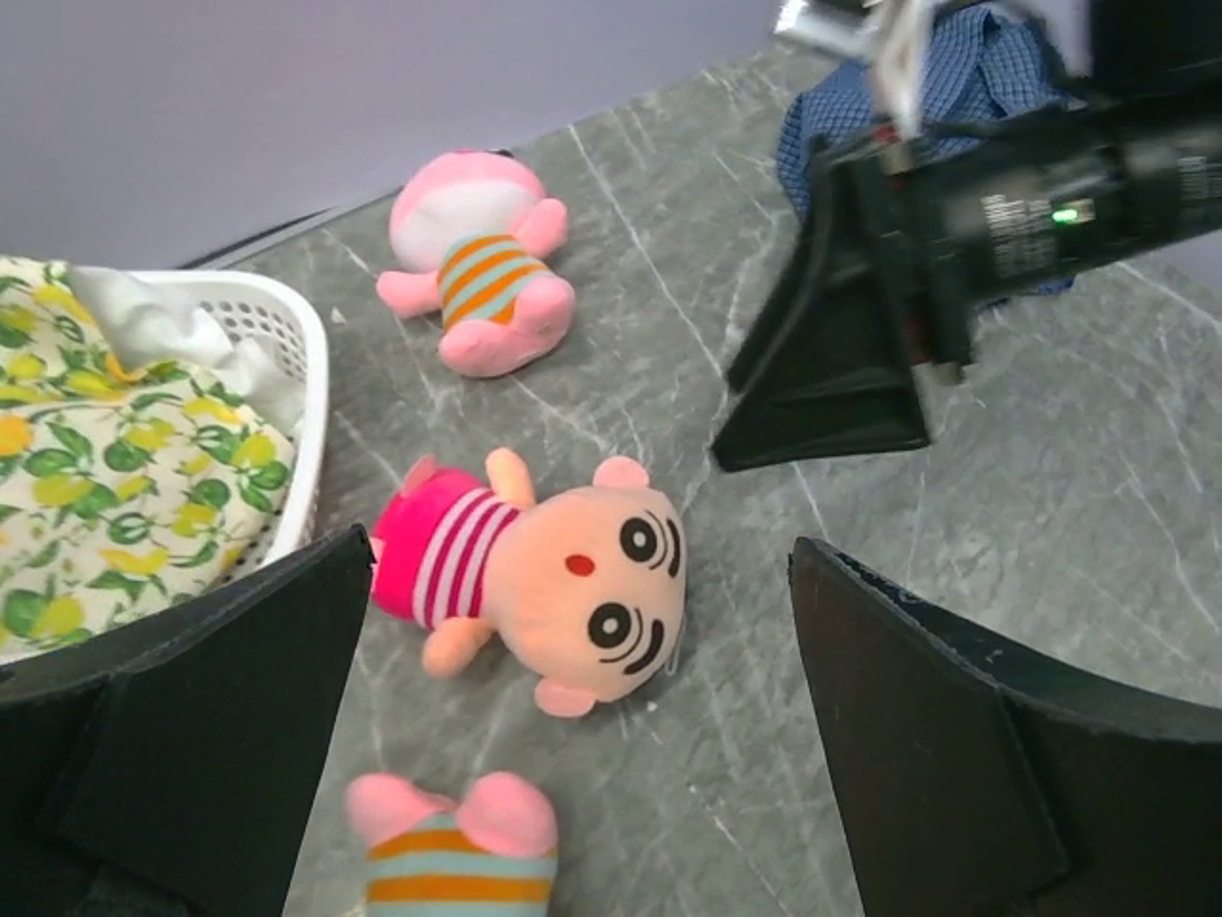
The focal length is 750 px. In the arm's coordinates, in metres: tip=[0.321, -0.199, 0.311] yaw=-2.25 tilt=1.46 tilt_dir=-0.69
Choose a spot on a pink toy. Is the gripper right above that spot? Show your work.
Pink toy: at (478, 854)
Spot straight below the gripper: (571, 799)
Gap right in the picture ≈ -0.039 m
Gap up in the picture ≈ -0.034 m
Picture right, in the arm's axes = (cos(yaw), sin(yaw)) = (cos(-2.25), sin(-2.25)) = (-0.628, -0.778)
Picture up, in the arm's axes = (-sin(yaw), cos(yaw)) = (0.778, -0.628)
Move = gap right × picture right + gap up × picture up = -0.039 × (-0.628, -0.778) + (-0.034) × (0.778, -0.628) = (-0.002, 0.052) m
Target = tip + move = (0.321, -0.199) + (-0.002, 0.052) = (0.319, -0.147) m
Length of the move = √((-0.002)² + 0.052²) = 0.052 m
Lined up (within 0.02 m)? 0.052 ≥ 0.02, so no
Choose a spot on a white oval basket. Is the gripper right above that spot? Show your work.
White oval basket: at (256, 306)
Spot straight below the gripper: (571, 799)
Gap right in the picture ≈ -0.201 m
Gap up in the picture ≈ 0.257 m
Picture right, in the arm's axes = (cos(yaw), sin(yaw)) = (cos(-2.25), sin(-2.25)) = (-0.628, -0.778)
Picture up, in the arm's axes = (-sin(yaw), cos(yaw)) = (0.778, -0.628)
Move = gap right × picture right + gap up × picture up = -0.201 × (-0.628, -0.778) + 0.257 × (0.778, -0.628) = (0.326, -0.005) m
Target = tip + move = (0.321, -0.199) + (0.326, -0.005) = (0.647, -0.204) m
Length of the move = √(0.326² + (-0.005)²) = 0.326 m
Lined up (within 0.02 m)? 0.326 ≥ 0.02, so no
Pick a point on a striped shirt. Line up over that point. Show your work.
Striped shirt: at (485, 272)
Spot straight below the gripper: (571, 799)
Gap right in the picture ≈ -0.068 m
Gap up in the picture ≈ 0.306 m
Picture right, in the arm's axes = (cos(yaw), sin(yaw)) = (cos(-2.25), sin(-2.25)) = (-0.628, -0.778)
Picture up, in the arm's axes = (-sin(yaw), cos(yaw)) = (0.778, -0.628)
Move = gap right × picture right + gap up × picture up = -0.068 × (-0.628, -0.778) + 0.306 × (0.778, -0.628) = (0.281, -0.139) m
Target = tip + move = (0.321, -0.199) + (0.281, -0.139) = (0.602, -0.338) m
Length of the move = √(0.281² + (-0.139)²) = 0.313 m
Already lined up (within 0.02 m)? 0.313 ≥ 0.02, so no
